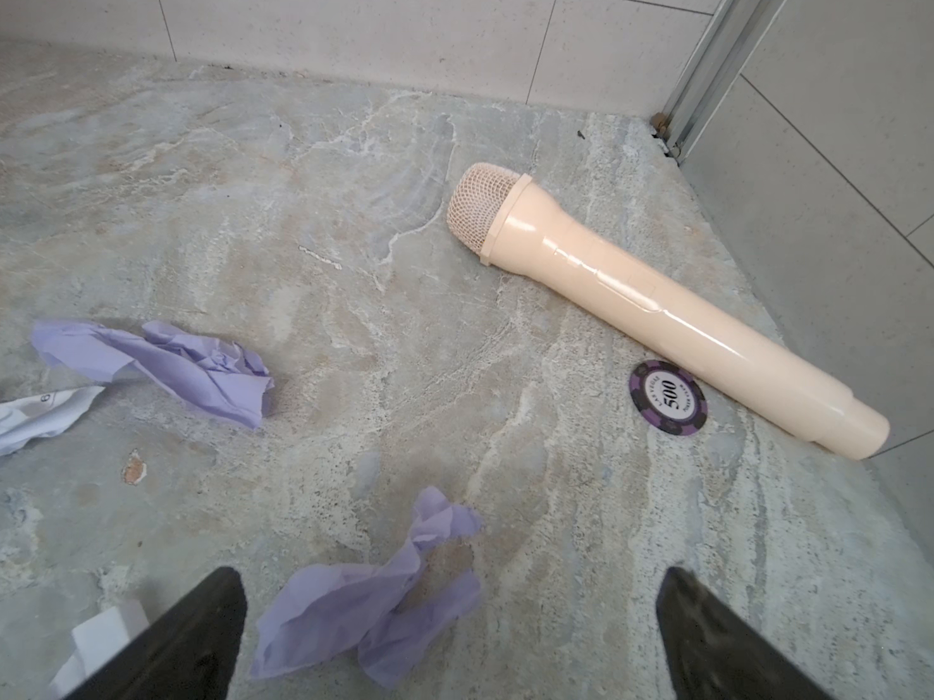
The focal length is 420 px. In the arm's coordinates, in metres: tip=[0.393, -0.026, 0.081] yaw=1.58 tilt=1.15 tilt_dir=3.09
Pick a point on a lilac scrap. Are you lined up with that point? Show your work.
Lilac scrap: pixel (328, 614)
Spot straight below the gripper: (409, 635)
Error right in the picture ≈ -0.026 m
Error up in the picture ≈ 0.005 m
Picture right, in the arm's axes = (cos(yaw), sin(yaw)) = (cos(1.58), sin(1.58)) = (-0.009, 1.000)
Picture up, in the arm's axes = (-sin(yaw), cos(yaw)) = (-1.000, -0.009)
Move = error right × picture right + error up × picture up = -0.026 × (-0.009, 1.000) + 0.005 × (-1.000, -0.009) = (-0.005, -0.026) m
Goal = tip + move = (0.393, -0.026) + (-0.005, -0.026) = (0.388, -0.052) m
Length of the move = √((-0.005)² + (-0.026)²) = 0.026 m
Lined up (within 0.02 m)? 0.026 ≥ 0.02, so no
